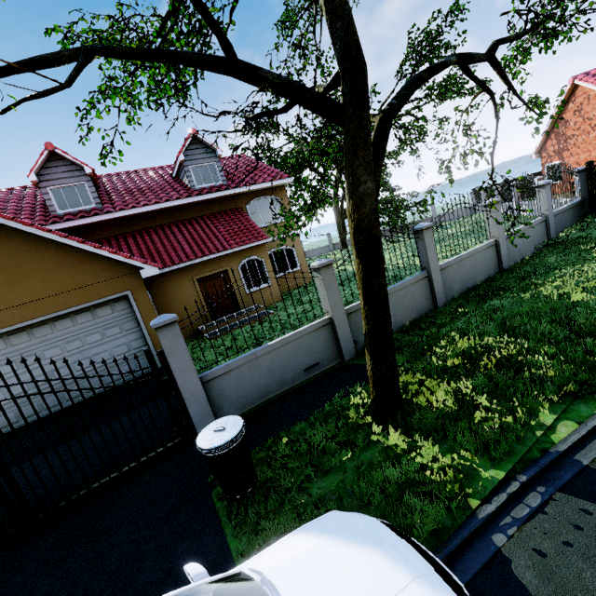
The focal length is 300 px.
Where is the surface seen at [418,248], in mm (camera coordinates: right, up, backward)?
(3595, 1485, -8883)

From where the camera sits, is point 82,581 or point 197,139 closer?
point 82,581

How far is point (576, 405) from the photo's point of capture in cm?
423

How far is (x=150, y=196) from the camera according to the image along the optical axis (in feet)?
47.1

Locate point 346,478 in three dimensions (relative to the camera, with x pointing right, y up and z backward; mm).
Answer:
(655, -2413, -3990)

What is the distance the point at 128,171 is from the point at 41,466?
55.2ft

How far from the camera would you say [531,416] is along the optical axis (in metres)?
4.23

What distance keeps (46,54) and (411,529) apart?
8.68 meters

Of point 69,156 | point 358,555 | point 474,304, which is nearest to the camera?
point 358,555

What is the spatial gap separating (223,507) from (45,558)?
2.57 meters

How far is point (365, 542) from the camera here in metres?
2.44

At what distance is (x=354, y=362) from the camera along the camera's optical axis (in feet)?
23.7

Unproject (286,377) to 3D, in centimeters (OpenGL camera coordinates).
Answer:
(-27, -182, -680)

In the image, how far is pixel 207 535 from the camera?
3777 millimetres

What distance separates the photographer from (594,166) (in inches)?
506

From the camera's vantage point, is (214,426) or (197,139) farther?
(197,139)

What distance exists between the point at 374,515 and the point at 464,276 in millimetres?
8393

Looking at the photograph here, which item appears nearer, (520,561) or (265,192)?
(520,561)

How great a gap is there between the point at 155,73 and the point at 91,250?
485cm

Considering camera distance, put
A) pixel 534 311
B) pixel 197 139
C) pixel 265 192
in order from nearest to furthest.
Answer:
pixel 534 311, pixel 197 139, pixel 265 192

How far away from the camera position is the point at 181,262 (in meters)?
13.0

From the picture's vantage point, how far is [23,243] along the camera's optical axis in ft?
25.3

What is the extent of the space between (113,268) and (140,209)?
618cm
